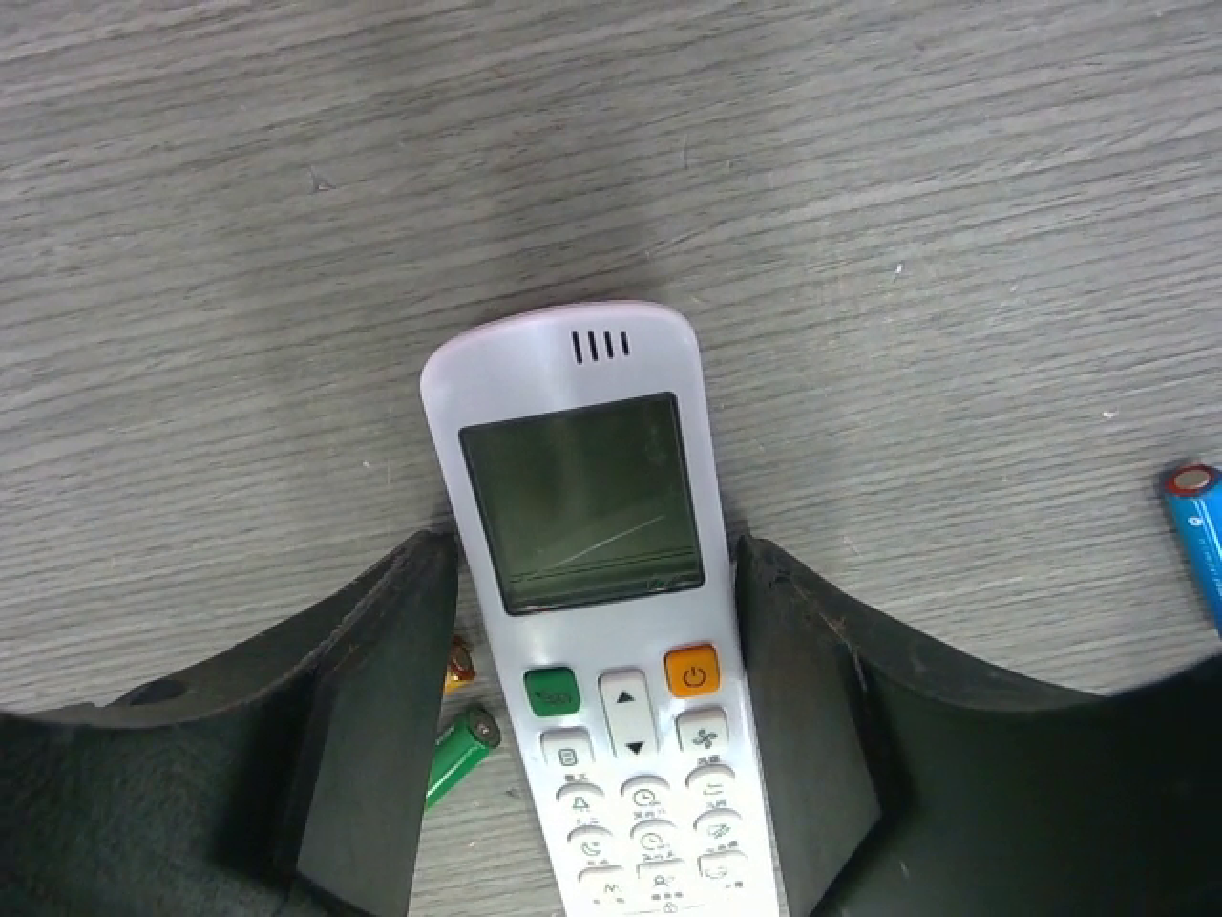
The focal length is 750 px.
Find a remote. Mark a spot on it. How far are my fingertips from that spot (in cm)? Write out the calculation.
Where the fingertips would meet: at (596, 554), depth ~ 14.9 cm
Remote: at (566, 411), depth ~ 12.3 cm
Forward = object depth - fingertip depth = 12.3 - 14.9 = -2.6 cm
Right of the fingertips ~ -0.4 cm
Down from the fingertips ~ -2.7 cm
Straight-line distance = sqrt(forward**2 + right**2 + down**2) = sqrt((-2.6)**2 + (-0.4)**2 + (-2.7)**2) = 3.8 cm
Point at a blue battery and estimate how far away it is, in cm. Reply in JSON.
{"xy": [1194, 486], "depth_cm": 14.4}
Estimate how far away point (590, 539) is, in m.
0.131
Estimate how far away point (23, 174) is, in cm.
12.6
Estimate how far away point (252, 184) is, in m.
0.127
